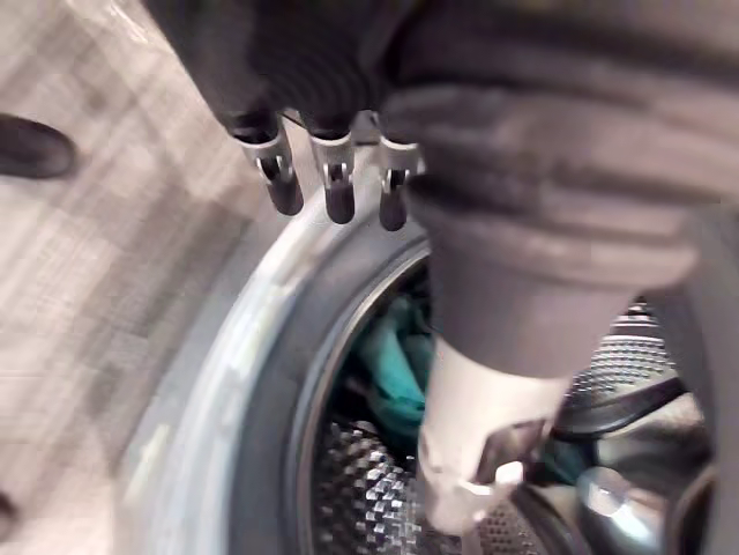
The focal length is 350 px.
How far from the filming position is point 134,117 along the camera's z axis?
482mm

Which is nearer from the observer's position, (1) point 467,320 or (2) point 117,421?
(1) point 467,320

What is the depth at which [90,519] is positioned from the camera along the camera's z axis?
18.57 inches

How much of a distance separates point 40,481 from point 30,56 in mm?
535

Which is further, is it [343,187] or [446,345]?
[343,187]

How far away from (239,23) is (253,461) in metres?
0.230

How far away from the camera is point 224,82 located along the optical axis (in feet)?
0.251

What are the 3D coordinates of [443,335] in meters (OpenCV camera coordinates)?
(0.014, 0.010, 0.072)

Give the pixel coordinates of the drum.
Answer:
[359,479]

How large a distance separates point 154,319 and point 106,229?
13.5cm

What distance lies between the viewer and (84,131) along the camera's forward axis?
1.493ft

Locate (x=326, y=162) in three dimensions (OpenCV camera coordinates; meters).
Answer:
(-0.021, -0.051, 0.141)

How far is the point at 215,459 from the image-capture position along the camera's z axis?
8.56 inches

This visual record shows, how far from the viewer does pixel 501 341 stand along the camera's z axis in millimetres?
63

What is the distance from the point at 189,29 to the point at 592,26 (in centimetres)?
6.6

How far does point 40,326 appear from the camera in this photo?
0.437 metres

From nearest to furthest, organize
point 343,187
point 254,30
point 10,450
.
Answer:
1. point 254,30
2. point 343,187
3. point 10,450

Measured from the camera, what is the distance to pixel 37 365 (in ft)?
1.432
